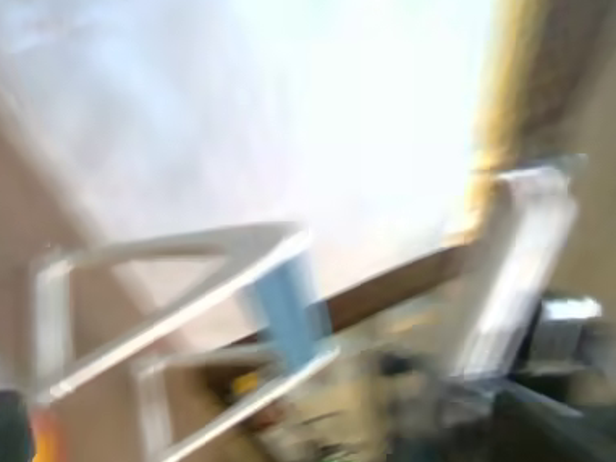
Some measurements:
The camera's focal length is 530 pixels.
Question: depth of the stand at (167, 319)
Answer: 18.9 in

Question: What's the depth of point (613, 138) in this frame?
Answer: 78.1 in

Question: distance camera point (196, 23)
Answer: 24.1 in

Question: Camera-to-point (527, 449) range?
Answer: 3.2 in

Question: So which is further, point (42, 117) or point (375, 130)?
Answer: Point (375, 130)

Question: What's the depth to point (75, 78)?
Answer: 23.4 in

Question: If you stretched a string from point (42, 117) straight to the stand at (167, 319), how long would it be?
Answer: 12.8 in

Question: Give the depth of point (576, 361) relative to the camera.
Answer: 10.4 in

